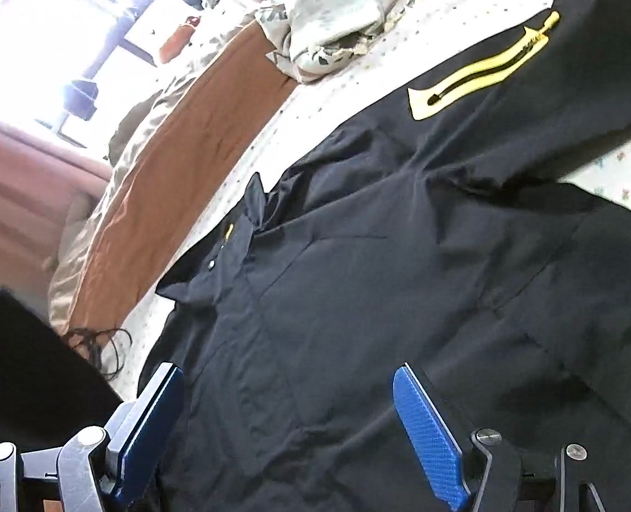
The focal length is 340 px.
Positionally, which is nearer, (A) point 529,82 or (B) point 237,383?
(A) point 529,82

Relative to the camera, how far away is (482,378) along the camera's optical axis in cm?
15.0

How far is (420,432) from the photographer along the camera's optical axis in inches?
3.44

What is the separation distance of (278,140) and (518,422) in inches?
19.33

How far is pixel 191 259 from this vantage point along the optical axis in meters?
0.496

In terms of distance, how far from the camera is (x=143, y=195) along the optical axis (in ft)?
2.081

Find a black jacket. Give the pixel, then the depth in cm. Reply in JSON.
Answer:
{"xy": [391, 259], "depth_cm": 23.7}

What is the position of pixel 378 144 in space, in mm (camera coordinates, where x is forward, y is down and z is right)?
(312, -109, 62)

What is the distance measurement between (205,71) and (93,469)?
2.432 ft

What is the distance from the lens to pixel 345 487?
0.567ft

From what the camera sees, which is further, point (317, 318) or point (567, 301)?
point (317, 318)

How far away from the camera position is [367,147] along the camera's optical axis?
32.2 cm

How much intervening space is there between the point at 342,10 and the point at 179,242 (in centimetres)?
55.6

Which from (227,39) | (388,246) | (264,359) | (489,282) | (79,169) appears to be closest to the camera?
(489,282)

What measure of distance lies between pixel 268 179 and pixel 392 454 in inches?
15.46

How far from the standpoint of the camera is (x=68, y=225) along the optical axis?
120.1 centimetres

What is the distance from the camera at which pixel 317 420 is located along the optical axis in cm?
21.7

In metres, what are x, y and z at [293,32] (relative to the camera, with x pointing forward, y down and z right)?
(0.557, -0.441, -0.032)
